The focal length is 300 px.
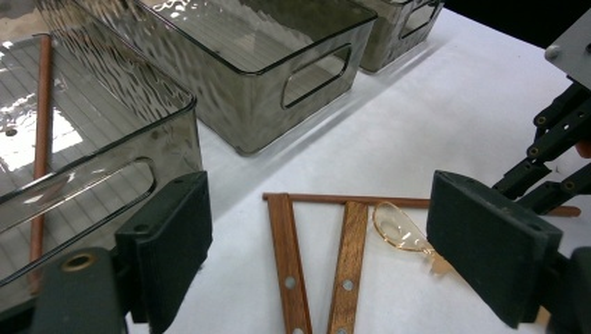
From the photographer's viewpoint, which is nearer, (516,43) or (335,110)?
(335,110)

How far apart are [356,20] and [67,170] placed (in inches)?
9.81

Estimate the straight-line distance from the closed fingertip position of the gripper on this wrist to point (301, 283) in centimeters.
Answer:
8.1

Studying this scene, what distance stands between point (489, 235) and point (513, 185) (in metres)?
0.190

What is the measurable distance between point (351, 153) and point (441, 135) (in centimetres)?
9.8

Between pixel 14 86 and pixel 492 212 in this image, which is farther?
pixel 14 86

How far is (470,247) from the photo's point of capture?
80 mm

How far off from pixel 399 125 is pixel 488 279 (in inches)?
8.96

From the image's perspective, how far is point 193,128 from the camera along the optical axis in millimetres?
166

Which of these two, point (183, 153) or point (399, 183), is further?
point (399, 183)

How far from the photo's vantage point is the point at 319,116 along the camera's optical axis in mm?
280

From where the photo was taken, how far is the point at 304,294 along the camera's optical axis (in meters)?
0.167

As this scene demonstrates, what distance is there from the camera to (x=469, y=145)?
28.3 centimetres

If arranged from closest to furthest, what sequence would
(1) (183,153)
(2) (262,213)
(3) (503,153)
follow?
(1) (183,153), (2) (262,213), (3) (503,153)

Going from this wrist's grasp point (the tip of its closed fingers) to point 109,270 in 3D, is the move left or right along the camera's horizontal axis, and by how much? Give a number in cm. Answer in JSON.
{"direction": "left", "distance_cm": 4.5}

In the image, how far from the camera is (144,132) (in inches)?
5.52

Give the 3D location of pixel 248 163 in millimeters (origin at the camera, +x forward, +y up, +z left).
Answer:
(233, 3, 36)

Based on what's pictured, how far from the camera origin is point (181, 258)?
0.250 ft

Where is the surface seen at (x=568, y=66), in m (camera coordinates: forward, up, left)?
(0.188, 0.064, -0.170)

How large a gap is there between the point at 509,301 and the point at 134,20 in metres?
0.284

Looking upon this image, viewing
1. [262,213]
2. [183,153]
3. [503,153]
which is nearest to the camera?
[183,153]

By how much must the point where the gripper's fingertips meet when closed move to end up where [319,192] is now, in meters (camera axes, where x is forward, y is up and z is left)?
(0.112, -0.011, -0.009)

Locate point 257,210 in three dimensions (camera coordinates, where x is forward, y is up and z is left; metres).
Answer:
(0.209, -0.030, 0.026)

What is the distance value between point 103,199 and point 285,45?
0.249m

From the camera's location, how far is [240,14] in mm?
372

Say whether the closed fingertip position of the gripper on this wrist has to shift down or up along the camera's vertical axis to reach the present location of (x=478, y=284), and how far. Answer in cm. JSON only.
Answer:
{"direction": "down", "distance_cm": 2.3}

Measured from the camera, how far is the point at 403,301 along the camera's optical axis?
0.597 ft
